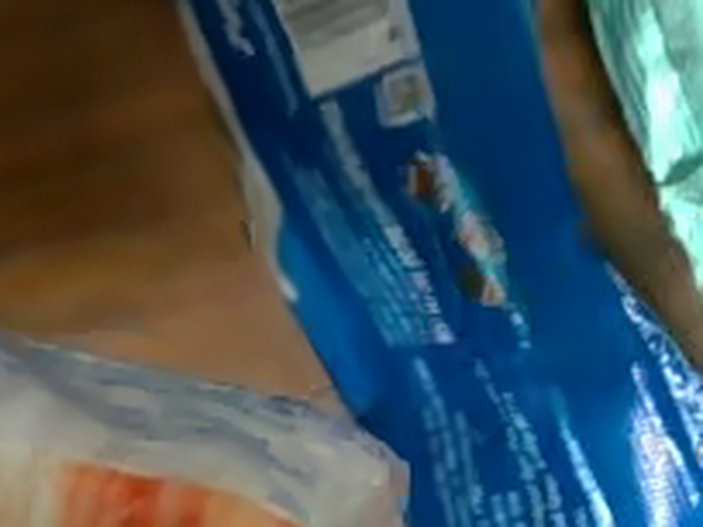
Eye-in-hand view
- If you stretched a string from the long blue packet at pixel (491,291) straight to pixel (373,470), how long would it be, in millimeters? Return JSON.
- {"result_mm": 56}
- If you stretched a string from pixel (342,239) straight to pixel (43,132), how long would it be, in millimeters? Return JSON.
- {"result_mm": 54}
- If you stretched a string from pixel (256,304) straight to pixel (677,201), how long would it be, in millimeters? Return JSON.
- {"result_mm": 62}
